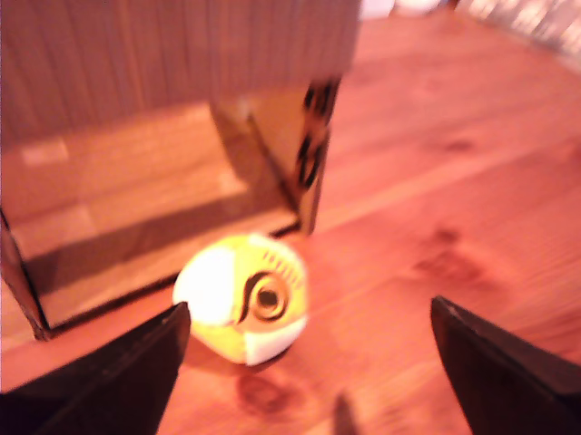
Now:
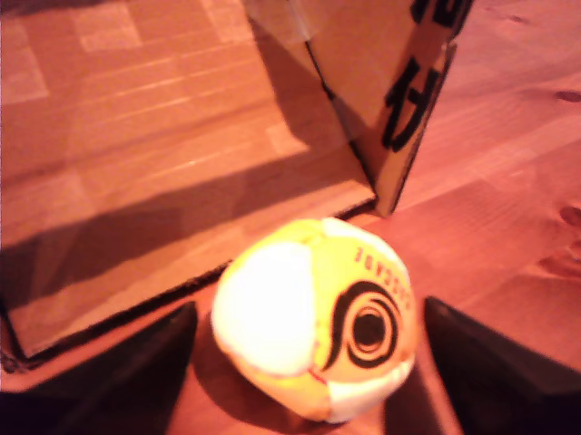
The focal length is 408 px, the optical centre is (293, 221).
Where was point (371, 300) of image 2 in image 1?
[270, 281]
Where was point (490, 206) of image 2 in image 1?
[384, 228]
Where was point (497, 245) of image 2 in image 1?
[384, 255]
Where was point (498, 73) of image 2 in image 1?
[407, 129]
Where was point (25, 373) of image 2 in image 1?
[48, 340]
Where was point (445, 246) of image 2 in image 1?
[347, 256]
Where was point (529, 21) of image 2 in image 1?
[440, 86]
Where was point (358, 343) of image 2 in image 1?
[260, 307]
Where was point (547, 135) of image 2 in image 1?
[435, 177]
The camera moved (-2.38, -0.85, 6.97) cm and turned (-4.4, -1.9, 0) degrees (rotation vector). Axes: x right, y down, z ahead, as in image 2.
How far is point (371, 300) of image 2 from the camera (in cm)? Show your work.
In image 1: (270, 281)
Lens distortion: small
Corrected for the turn = (270, 281) rotated by (4.4, 1.9, 0) degrees = (284, 249)
Shift in x = 284 - 371 = -87 px
Pixels from centre = 284 - 293 = -9 px
Depth = (focal length * move right - pixels from centre * move ahead) / shift = (408 * (-2.38) - (-9) * 6.97) / (-87) = (-971.04 - (-62.73)) / (-87) = -908.31 / (-87) = 10.4 cm
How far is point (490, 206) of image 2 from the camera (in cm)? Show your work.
In image 1: (384, 228)
Lens distortion: small
Corrected for the turn = (384, 228) rotated by (4.4, 1.9, 0) degrees = (398, 197)
Shift in x = 398 - 490 = -92 px
Pixels from centre = 398 - 293 = 105 px
Depth = (focal length * move right - pixels from centre * move ahead) / shift = (408 * (-2.38) - 105 * 6.97) / (-92) = (-971.04 - 731.85) / (-92) = -1702.89 / (-92) = 18.5 cm
